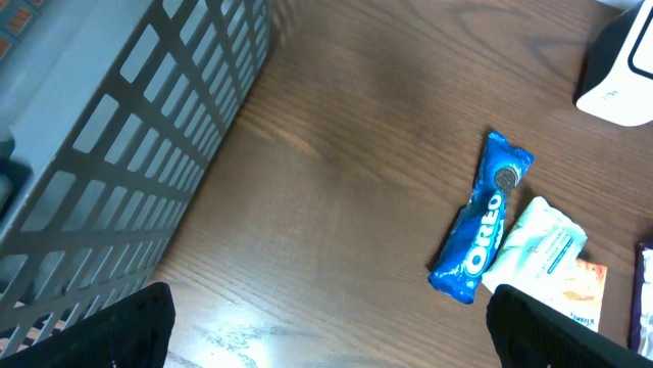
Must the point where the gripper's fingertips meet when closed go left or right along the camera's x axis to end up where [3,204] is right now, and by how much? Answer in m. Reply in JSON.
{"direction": "left", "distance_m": 0.114}

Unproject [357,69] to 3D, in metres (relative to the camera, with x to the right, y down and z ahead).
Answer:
(0.035, -0.141, 0.406)

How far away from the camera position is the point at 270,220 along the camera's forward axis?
369 millimetres

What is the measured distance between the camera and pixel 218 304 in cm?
35.1

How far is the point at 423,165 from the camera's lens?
393 millimetres

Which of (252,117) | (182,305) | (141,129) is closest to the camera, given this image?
(141,129)

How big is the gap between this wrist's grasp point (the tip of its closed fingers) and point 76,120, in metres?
0.12

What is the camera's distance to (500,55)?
42.4 centimetres

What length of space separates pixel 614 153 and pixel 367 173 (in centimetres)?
31.8

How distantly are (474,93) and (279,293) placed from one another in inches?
13.21

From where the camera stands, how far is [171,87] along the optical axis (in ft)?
0.61

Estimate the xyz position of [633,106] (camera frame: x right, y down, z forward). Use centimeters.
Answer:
(35.3, -9.0, 38.0)

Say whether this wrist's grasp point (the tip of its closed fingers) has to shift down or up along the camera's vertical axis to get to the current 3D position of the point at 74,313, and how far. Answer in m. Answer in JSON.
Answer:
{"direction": "down", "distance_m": 0.045}

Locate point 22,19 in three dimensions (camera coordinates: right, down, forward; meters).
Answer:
(-0.308, -0.165, 0.331)

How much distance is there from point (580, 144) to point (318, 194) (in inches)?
13.16

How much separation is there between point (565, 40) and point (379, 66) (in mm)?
258

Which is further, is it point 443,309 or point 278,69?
point 278,69

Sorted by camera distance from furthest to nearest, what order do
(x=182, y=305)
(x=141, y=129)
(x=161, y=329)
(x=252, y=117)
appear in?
1. (x=252, y=117)
2. (x=182, y=305)
3. (x=141, y=129)
4. (x=161, y=329)

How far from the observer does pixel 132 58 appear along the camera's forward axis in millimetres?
144

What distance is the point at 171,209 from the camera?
28.5 cm

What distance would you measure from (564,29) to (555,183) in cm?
21.2

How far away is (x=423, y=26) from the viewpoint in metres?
0.42

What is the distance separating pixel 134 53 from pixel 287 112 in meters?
0.25

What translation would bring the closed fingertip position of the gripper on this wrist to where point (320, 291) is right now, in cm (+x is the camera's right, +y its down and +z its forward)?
(-0.8, 8.3, 26.6)

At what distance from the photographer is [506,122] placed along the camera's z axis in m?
0.41

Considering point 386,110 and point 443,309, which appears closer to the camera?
point 443,309
